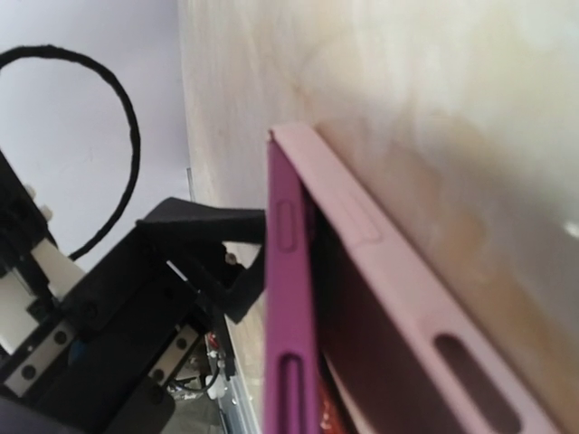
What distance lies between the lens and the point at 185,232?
0.197m

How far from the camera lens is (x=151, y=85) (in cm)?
59.1

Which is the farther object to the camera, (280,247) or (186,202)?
(186,202)

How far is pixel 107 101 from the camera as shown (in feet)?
1.918

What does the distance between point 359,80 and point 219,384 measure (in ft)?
1.996

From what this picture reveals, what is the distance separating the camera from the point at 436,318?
70 millimetres

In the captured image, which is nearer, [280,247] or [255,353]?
[280,247]

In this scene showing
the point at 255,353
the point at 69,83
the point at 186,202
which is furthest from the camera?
the point at 69,83

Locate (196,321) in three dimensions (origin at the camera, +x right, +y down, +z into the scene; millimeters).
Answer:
(-45, 53, 230)

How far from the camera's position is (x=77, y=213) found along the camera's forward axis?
688mm

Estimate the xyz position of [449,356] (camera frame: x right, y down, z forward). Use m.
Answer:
(0.024, 0.021, 0.064)

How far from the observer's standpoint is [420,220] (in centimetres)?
8.4

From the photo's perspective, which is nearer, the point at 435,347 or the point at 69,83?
the point at 435,347

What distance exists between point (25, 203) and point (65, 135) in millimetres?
474

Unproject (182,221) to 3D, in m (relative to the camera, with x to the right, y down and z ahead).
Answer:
(-0.044, 0.002, 0.196)

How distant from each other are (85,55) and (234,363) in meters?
0.414

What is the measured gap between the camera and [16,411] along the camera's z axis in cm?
12.8

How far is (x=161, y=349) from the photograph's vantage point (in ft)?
0.680

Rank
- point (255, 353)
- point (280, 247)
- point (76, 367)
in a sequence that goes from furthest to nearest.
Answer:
point (255, 353) > point (76, 367) > point (280, 247)

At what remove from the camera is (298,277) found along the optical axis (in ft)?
0.255

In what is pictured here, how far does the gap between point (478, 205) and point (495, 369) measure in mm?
25

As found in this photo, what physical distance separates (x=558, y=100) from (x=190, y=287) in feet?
0.666

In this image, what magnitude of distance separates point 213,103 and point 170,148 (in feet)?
1.184
